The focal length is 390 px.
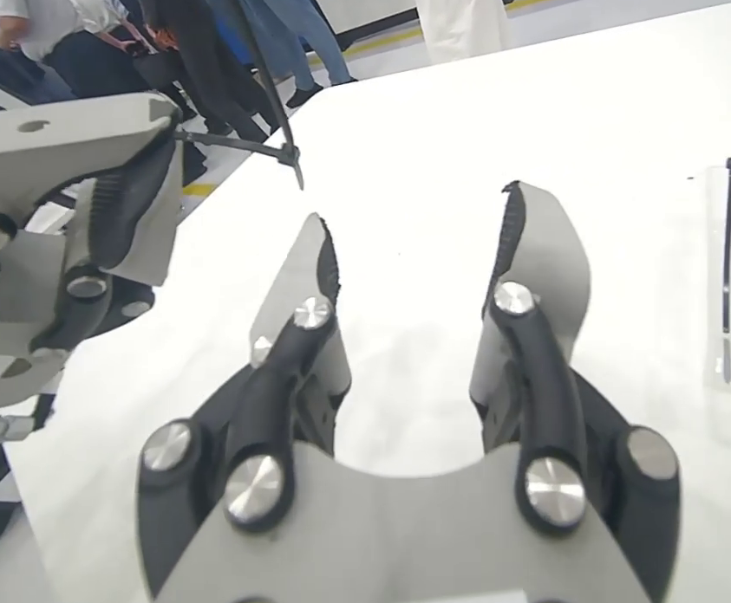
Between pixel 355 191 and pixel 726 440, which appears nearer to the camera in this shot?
pixel 726 440

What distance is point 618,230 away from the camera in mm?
208

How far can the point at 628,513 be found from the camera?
6.3 cm

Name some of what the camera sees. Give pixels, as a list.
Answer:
- black zip tie (228, 3)

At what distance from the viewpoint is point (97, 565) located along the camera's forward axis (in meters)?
0.31

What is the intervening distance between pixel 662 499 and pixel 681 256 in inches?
7.07

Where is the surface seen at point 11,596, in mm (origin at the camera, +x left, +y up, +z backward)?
(822, -674, -1292)

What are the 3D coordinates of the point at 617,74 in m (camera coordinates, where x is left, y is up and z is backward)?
(-0.216, 0.192, -0.264)

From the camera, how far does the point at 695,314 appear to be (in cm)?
16.8

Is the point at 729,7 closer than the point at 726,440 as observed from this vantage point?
No

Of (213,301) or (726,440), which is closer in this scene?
(726,440)

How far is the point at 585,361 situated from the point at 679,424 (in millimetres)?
45

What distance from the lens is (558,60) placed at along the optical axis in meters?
0.31

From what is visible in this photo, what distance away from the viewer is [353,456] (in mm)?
247

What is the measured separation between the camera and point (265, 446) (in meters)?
0.07

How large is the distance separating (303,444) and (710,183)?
0.26m

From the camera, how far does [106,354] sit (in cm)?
45.2

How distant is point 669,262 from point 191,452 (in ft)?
0.73
